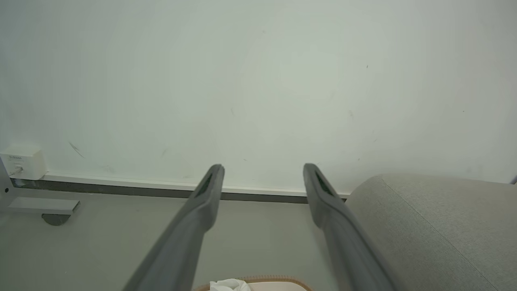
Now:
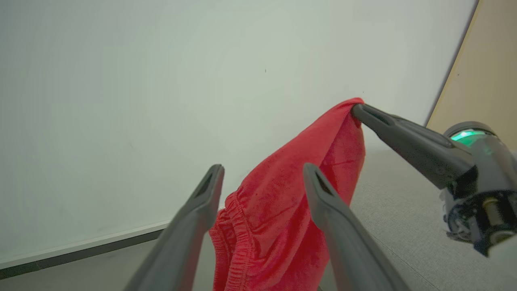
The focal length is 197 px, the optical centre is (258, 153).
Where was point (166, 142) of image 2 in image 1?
[257, 116]
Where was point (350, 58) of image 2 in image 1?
[461, 71]
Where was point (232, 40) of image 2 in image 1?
[343, 31]
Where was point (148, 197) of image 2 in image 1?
[228, 161]
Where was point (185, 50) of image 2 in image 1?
[298, 34]
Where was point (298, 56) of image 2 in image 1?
[404, 57]
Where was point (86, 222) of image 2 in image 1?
[176, 167]
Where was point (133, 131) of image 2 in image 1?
[234, 99]
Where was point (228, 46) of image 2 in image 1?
[338, 36]
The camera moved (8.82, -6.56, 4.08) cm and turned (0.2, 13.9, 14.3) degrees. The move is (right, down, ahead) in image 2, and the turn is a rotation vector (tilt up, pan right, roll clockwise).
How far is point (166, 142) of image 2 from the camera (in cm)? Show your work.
In image 1: (257, 116)
Lens distortion: small
Without the rotation = (257, 116) rotated by (-0.2, -13.9, -14.3) degrees = (199, 123)
Parallax in x = 199 - 166 = 33 px
Pixels from centre = 199 - 258 = -59 px
Depth = (focal length × move right - pixels from centre × move ahead) / parallax = (197 × 8.82 - (-59) × 4.08) / 33 = (1737.54 - (-240.72)) / 33 = 1978.26 / 33 = 59.9 cm
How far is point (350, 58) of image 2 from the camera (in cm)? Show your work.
In image 1: (461, 71)
Lens distortion: too large to triangulate
Depth ≈ 81.6 cm
